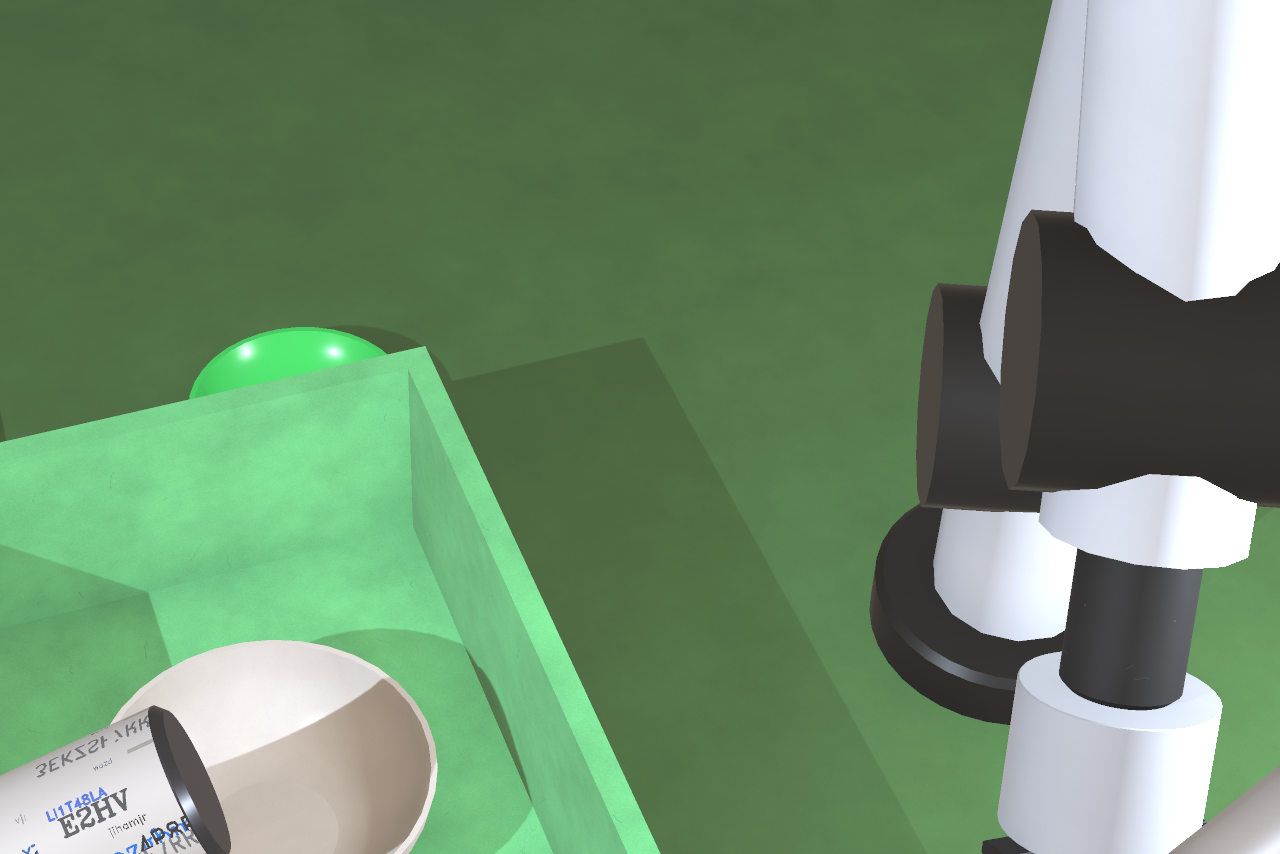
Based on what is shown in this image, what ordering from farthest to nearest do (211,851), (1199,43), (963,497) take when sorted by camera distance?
(963,497), (211,851), (1199,43)

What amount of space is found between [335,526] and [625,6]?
1.692 ft

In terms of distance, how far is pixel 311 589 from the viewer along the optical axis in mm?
1346

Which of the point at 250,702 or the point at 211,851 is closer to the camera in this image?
the point at 211,851

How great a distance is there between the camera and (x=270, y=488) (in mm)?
1321

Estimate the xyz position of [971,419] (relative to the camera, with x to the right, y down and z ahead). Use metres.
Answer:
(0.152, -0.003, 1.187)

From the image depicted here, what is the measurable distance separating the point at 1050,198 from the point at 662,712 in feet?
1.202

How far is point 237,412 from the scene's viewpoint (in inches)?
50.22

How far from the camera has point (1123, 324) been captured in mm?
941

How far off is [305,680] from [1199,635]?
0.465 meters

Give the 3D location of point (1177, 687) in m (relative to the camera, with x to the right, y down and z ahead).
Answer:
(0.211, 0.102, 1.015)

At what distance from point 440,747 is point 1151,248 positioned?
0.492 metres

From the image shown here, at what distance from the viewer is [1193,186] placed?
3.059 ft

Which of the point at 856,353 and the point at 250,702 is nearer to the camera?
the point at 250,702

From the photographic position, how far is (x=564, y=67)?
1673mm

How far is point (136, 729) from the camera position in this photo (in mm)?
1074

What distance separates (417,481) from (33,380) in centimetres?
25.6

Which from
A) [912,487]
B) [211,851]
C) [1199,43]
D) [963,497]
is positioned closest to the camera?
[1199,43]

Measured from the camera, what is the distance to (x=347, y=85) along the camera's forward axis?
1.651 m

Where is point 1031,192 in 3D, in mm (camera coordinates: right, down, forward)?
(165, -99, 1087)

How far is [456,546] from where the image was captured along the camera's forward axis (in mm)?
1285

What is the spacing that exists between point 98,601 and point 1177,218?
638mm

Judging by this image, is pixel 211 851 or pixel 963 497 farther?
pixel 963 497
